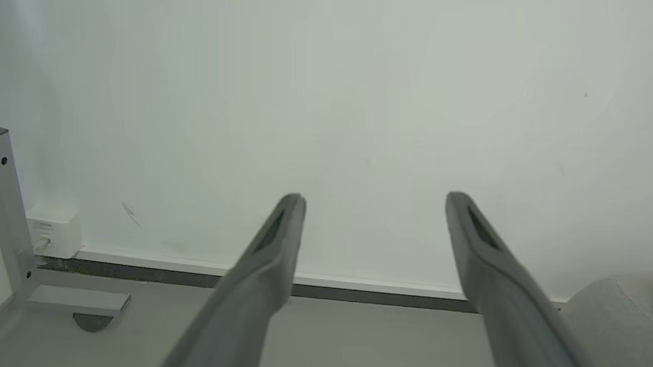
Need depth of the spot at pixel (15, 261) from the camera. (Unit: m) 0.650 m.
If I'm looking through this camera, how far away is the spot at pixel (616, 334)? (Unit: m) 0.507 m.
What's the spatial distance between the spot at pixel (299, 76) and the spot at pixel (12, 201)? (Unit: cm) 52.0 cm.
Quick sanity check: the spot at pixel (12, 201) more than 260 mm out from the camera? Yep.
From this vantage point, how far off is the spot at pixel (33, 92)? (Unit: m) 0.681 m.
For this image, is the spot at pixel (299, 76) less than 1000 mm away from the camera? Yep.
